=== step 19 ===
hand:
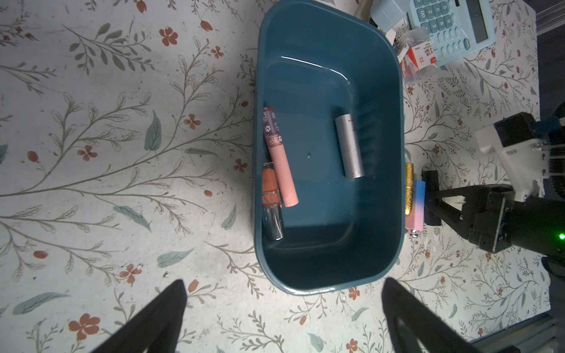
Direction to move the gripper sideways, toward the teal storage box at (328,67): right.
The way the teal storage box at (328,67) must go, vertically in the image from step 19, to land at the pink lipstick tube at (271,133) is down.
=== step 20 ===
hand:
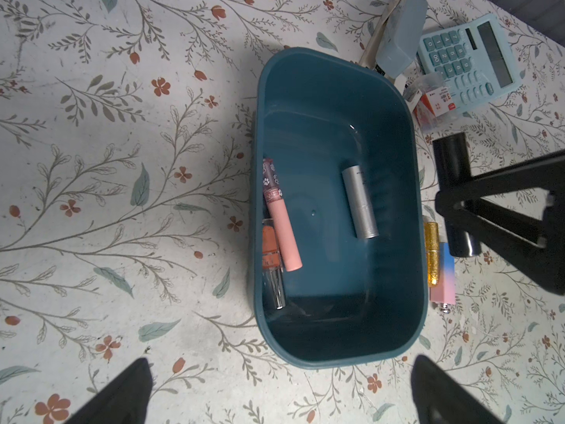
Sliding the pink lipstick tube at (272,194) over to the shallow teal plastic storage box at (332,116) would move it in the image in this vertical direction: up.
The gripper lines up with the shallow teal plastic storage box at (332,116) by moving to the right.
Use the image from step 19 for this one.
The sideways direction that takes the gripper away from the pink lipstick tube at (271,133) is right.
